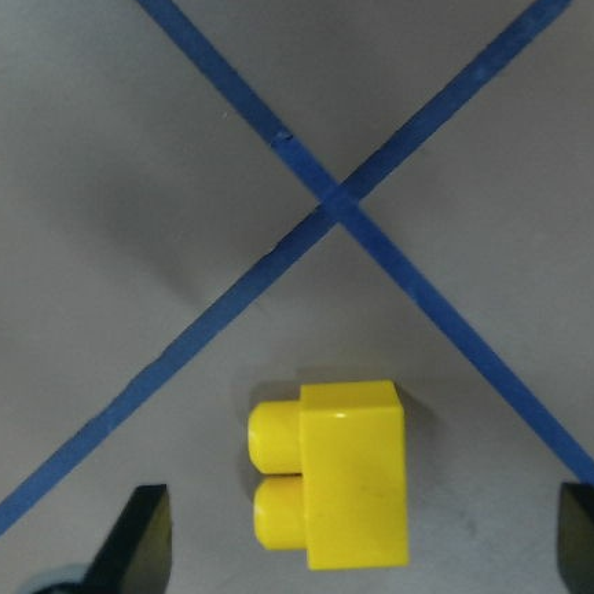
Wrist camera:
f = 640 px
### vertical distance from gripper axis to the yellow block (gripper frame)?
down: 3.8 cm

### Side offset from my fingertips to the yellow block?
left: 0.7 cm

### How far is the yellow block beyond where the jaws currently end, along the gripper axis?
7.0 cm

